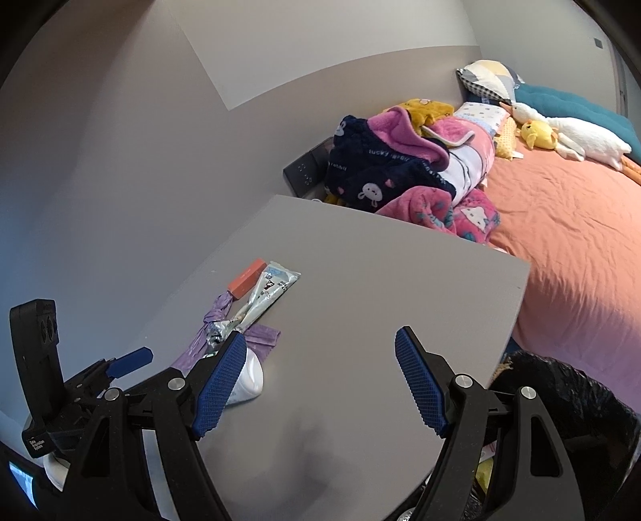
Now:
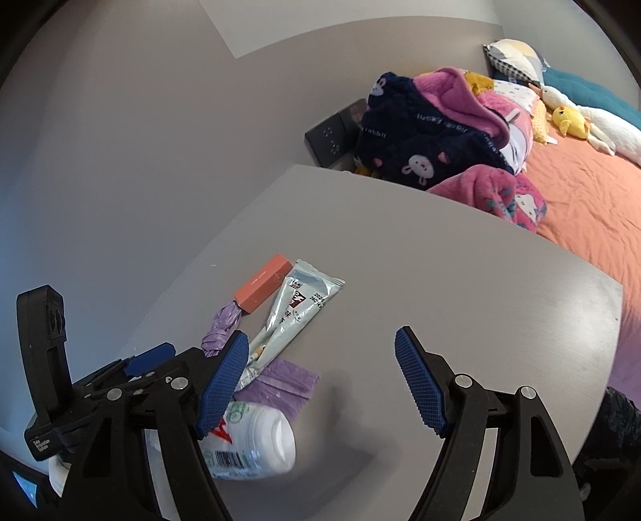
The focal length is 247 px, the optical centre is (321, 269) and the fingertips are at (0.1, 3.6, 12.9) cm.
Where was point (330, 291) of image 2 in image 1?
[291, 280]
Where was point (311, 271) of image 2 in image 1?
[279, 268]
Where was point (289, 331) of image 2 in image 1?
[263, 304]
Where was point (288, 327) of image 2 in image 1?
[262, 301]
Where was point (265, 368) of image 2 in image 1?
[246, 330]
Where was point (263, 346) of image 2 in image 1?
[245, 314]
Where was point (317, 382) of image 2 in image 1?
[279, 336]
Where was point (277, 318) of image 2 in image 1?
[255, 296]
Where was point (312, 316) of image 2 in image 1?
[279, 295]
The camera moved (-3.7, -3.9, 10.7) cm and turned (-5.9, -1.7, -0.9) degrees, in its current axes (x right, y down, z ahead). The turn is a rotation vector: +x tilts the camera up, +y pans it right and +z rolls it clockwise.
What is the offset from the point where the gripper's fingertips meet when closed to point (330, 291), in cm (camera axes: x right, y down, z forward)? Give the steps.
Same point in image 1: (291, 280)
Lens distortion: small
With the camera's turn undone = (291, 280) rotated by (5.9, 1.7, 0.9) degrees = (298, 254)
Parallax in y = 254 - 291 = -37 px
Pixels from centre = 254 - 269 = -15 px
Depth = (focal length * move down - pixels from centre * move ahead) / parallax = (247 * (-3.9) - (-15) * 10.7) / (-37) = (-963.3 - (-160.5)) / (-37) = -802.8 / (-37) = 21.7 cm
Right of the camera = (x - centre x) * depth / focal length = (330 - 321) * 21.7 / 247 = 0.8 cm
Down from the camera = (y - centre y) * depth / focal length = (291 - 269) * 21.7 / 247 = 1.9 cm
Offset = (right, down, depth) - fingertips = (0.8, 1.9, 21.7) - (0.1, 3.6, 12.9) = (0.7, -1.7, 8.8) cm
Would closing now pinch that exact spot? no
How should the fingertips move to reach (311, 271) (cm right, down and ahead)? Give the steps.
Same point in image 1: (279, 268)
Lens distortion: small
With the camera's turn undone = (279, 268) rotated by (5.9, 1.7, 0.9) degrees = (287, 242)
Parallax in y = 242 - 271 = -29 px
Pixels from centre = 242 - 269 = -27 px
Depth = (focal length * move down - pixels from centre * move ahead) / parallax = (247 * (-3.9) - (-27) * 10.7) / (-29) = (-963.3 - (-288.9)) / (-29) = -674.4 / (-29) = 23.3 cm
Right of the camera = (x - centre x) * depth / focal length = (311 - 321) * 23.3 / 247 = -0.9 cm
Down from the camera = (y - centre y) * depth / focal length = (271 - 269) * 23.3 / 247 = 0.2 cm
Offset = (right, down, depth) - fingertips = (-0.9, 0.2, 23.3) - (0.1, 3.6, 12.9) = (-1.0, -3.4, 10.4) cm
Would closing now pinch that exact spot? no
